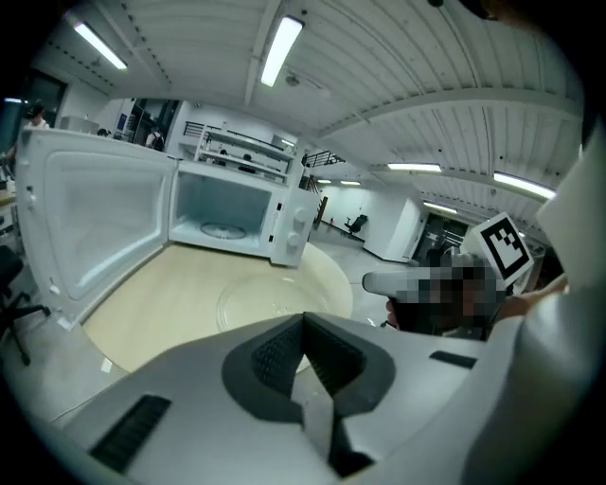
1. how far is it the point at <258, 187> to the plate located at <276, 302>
Around 30.6cm.
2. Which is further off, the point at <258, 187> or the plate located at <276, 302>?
The point at <258, 187>.
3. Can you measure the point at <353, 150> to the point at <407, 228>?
Around 340.2cm.
